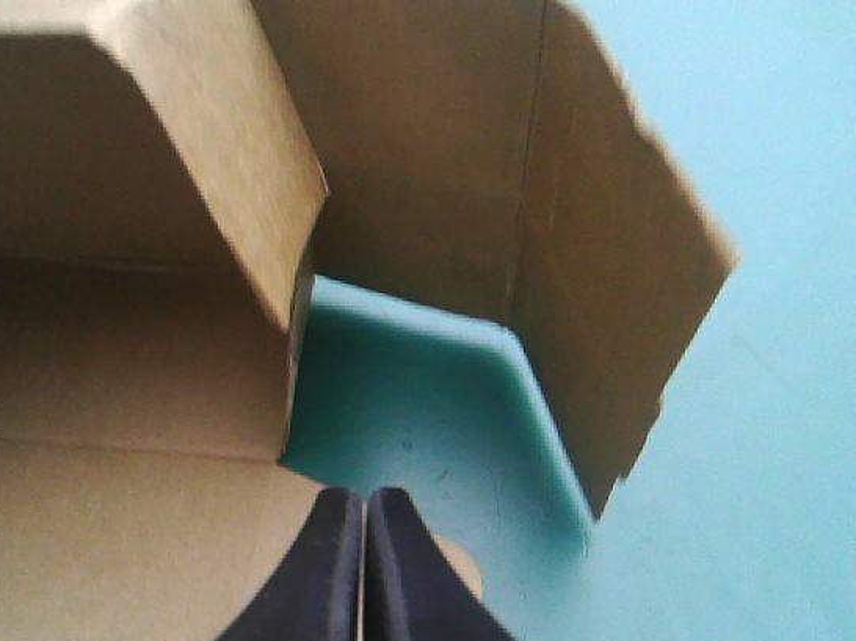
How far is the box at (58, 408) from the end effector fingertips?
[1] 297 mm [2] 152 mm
[1]
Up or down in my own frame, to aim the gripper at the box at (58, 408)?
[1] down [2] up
[1]
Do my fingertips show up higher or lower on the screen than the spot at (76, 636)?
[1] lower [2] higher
[2]
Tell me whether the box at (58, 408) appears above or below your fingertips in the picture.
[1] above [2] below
[1]
